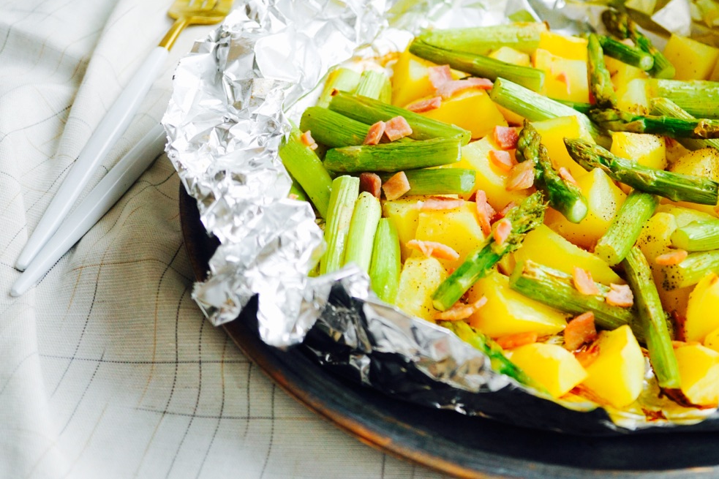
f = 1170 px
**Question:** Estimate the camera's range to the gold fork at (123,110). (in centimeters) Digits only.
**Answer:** 43.1

